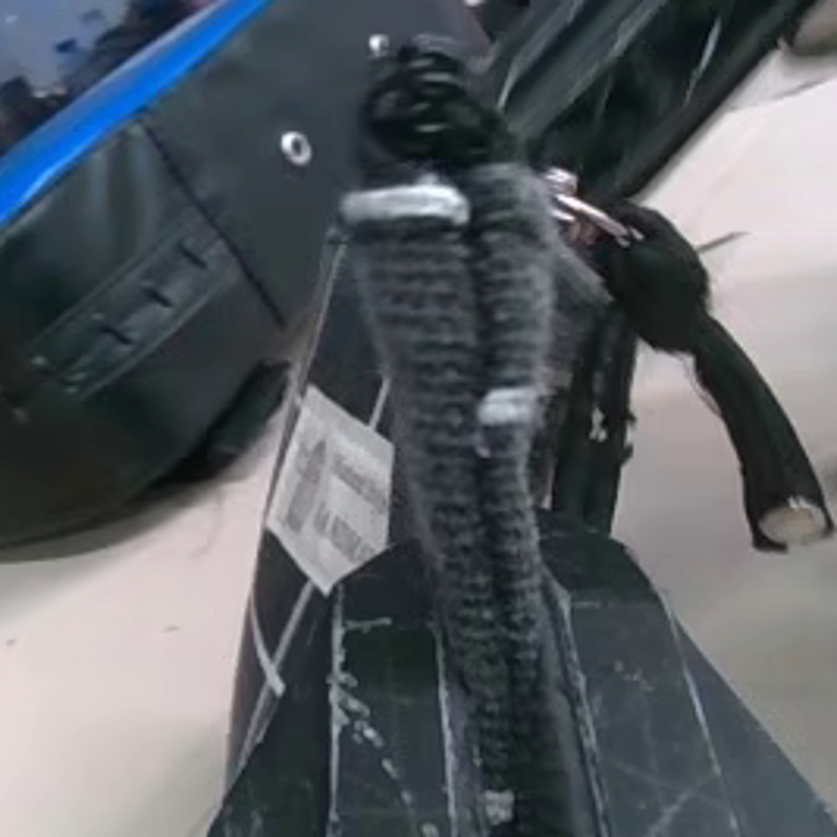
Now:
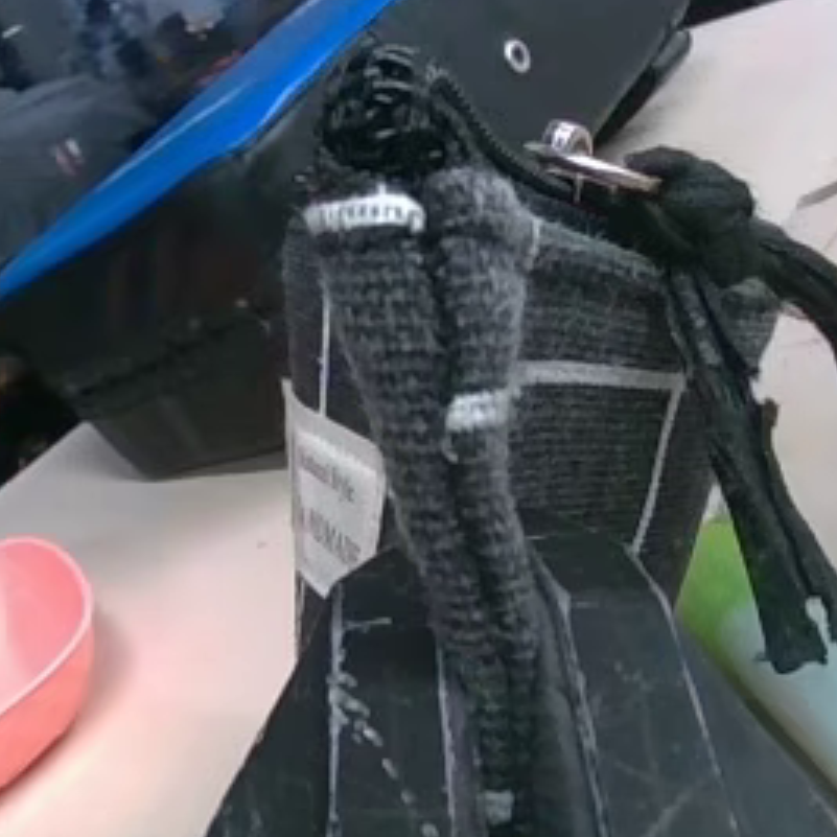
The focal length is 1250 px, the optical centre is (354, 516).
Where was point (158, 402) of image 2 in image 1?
out of view
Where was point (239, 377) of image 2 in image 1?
out of view
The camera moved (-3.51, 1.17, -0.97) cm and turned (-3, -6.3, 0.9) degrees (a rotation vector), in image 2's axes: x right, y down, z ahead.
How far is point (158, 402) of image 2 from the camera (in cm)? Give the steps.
Match in image 1: out of view, so can't triangulate
Depth by eye ≈ 47.6 cm
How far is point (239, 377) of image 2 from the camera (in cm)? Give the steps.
Match in image 1: out of view, so can't triangulate
Depth by eye ≈ 44.2 cm
